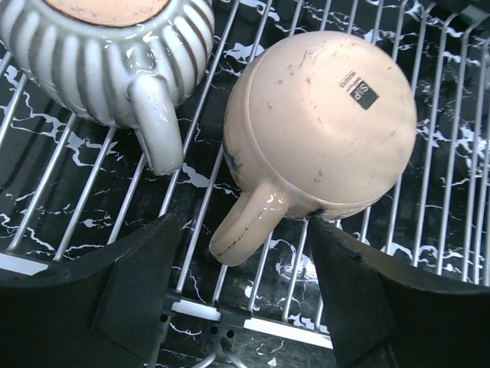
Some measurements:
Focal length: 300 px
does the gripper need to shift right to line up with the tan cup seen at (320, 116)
Yes.
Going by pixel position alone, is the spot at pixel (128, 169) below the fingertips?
No.
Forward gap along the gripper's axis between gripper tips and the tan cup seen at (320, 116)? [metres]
0.020 m.
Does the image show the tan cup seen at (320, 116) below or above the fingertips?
Above.
